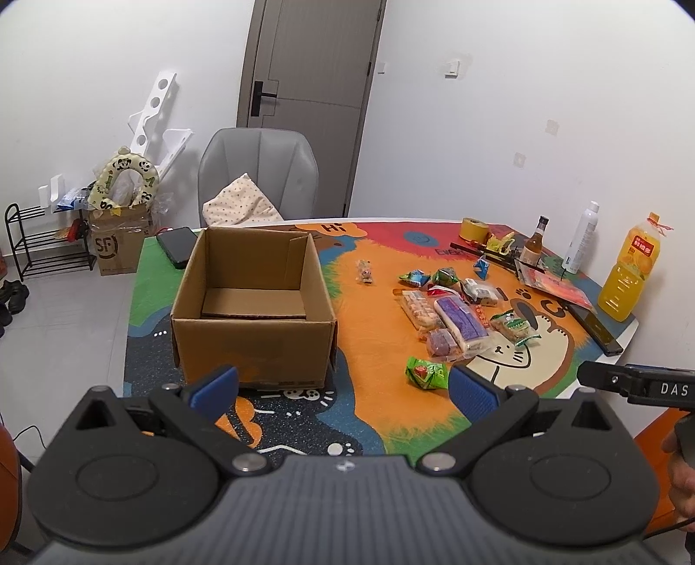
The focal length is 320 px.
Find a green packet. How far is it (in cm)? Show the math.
Position in the image: (427, 374)
Opposite edges: (424, 390), (429, 361)
Span in the image = sqrt((429 - 424)**2 + (390 - 361)**2) = 29 px
Physical span ~ 3.5 cm
Distance from the camera = focal length * physical span / span in the image = 320 * 3.5 / 29 = 38.6 cm
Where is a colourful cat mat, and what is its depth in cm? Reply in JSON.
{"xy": [374, 417], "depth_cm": 33.0}
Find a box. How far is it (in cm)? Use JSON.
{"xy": [252, 349], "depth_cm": 29.1}
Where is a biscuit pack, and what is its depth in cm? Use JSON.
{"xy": [420, 307], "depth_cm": 48.5}
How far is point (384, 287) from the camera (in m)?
0.565
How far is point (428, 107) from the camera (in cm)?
147.7
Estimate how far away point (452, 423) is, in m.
0.334
